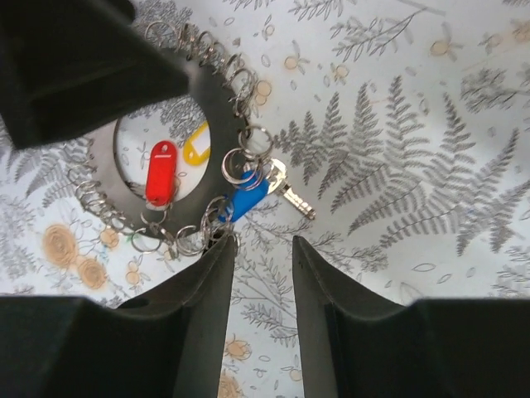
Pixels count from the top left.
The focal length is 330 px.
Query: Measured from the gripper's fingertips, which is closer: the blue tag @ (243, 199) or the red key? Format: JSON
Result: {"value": "blue tag"}
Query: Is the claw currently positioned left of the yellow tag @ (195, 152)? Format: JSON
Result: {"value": false}
